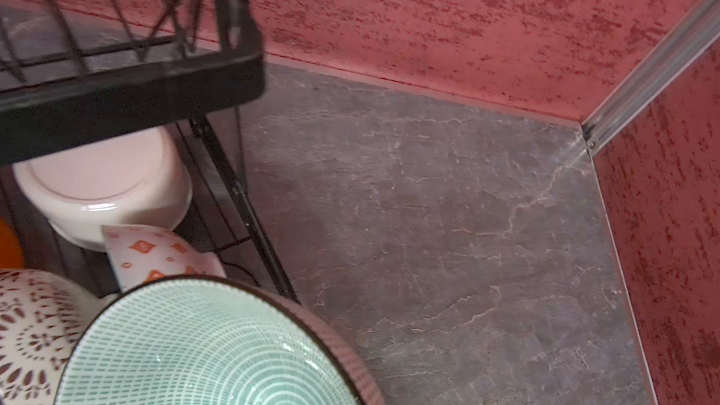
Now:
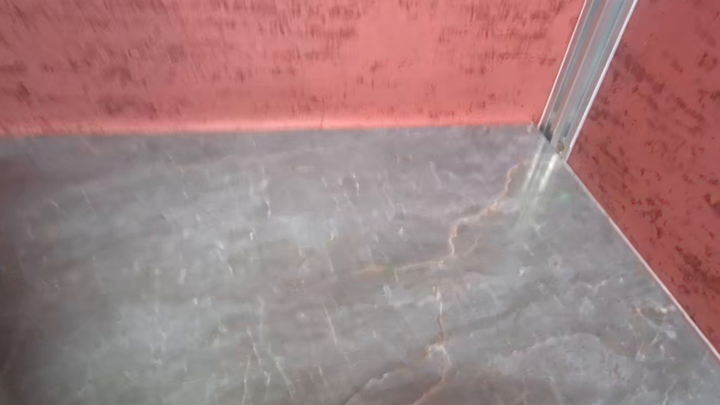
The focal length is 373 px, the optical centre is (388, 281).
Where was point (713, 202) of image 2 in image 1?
[668, 234]
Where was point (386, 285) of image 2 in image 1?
[472, 243]
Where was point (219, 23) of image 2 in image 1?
[387, 4]
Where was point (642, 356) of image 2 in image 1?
[595, 314]
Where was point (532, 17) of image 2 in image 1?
[610, 52]
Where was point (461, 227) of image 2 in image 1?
[518, 211]
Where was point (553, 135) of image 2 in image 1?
[591, 137]
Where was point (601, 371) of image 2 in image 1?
[573, 318]
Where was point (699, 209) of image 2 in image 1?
[659, 234]
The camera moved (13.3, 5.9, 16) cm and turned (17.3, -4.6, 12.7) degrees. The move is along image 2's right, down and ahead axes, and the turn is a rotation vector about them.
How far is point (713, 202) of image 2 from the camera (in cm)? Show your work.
In image 1: (668, 234)
Lens distortion: small
With the camera's turn undone = (668, 234) rotated by (-17.3, 4.6, -12.7) degrees = (706, 280)
Shift in y = 280 − 202 = 78 px
Pixels from centre = 280 − 281 = -1 px
Depth = (focal length × move down − pixels from centre × move ahead) / shift = (373 × 5.9 − (-1) × 16) / 78 = (2200.7 − (-16)) / 78 = 2216.7 / 78 = 28.4 cm
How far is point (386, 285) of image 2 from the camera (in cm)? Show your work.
In image 1: (472, 243)
Lens distortion: small
With the camera's turn undone = (472, 243) rotated by (-17.3, 4.6, -12.7) degrees = (507, 335)
Shift in x = 507 − 386 = 121 px
Pixels from centre = 507 − 388 = 119 px
Depth = (focal length × move right − pixels from centre × move ahead) / shift = (373 × 13.3 − 119 × 16) / 121 = (4960.9 − 1904) / 121 = 3056.9 / 121 = 25.3 cm
